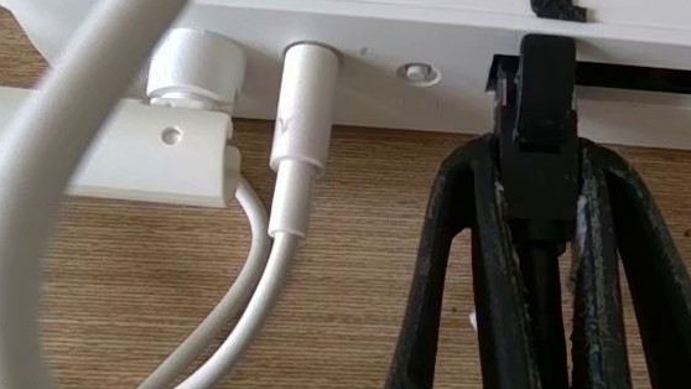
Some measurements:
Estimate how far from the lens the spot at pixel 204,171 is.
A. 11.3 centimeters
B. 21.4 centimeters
A
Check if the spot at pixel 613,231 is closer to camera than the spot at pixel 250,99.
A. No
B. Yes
B
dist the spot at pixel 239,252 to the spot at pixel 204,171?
2.5 centimeters
